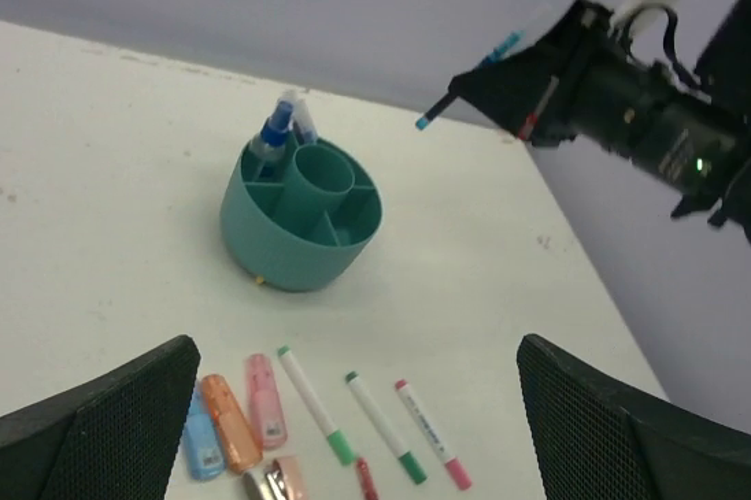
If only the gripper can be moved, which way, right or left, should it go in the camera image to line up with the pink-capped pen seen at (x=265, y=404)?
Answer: left
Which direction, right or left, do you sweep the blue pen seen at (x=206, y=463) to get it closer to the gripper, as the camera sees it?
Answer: right
